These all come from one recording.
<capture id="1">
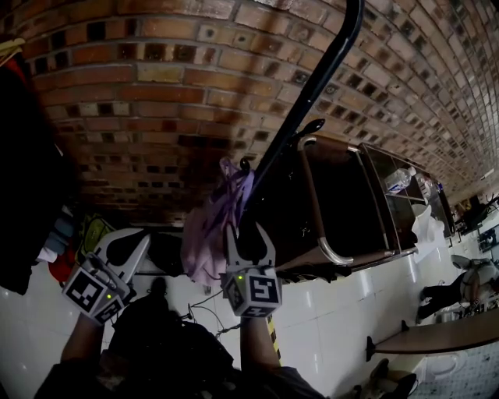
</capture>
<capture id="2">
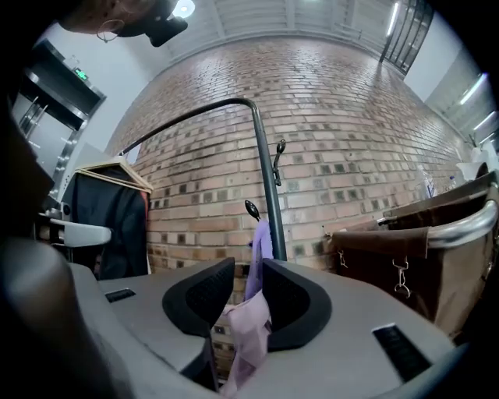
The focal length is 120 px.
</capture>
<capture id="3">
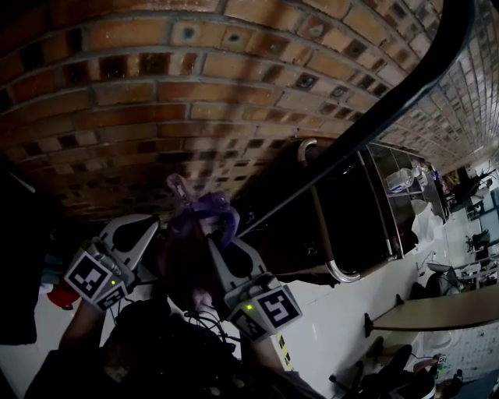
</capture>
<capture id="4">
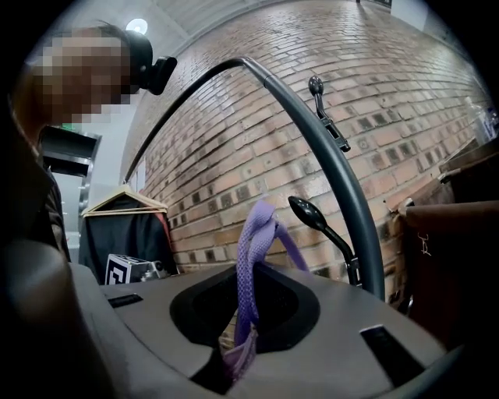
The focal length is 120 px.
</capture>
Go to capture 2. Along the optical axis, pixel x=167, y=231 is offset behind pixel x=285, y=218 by 2.9 inches.
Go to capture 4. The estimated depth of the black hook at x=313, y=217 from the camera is 3.9 inches.
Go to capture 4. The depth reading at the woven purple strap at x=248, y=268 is 3.5 inches.
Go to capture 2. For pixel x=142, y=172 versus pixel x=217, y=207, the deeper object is pixel x=142, y=172.
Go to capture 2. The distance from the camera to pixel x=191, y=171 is 22.5 inches.
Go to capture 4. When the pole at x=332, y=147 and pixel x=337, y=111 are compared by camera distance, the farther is pixel x=337, y=111.
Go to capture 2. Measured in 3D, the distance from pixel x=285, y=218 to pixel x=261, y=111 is 24.2 inches.
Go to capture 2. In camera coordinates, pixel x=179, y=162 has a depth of 23.7 inches.
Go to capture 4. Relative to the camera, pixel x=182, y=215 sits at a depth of 20.3 inches.
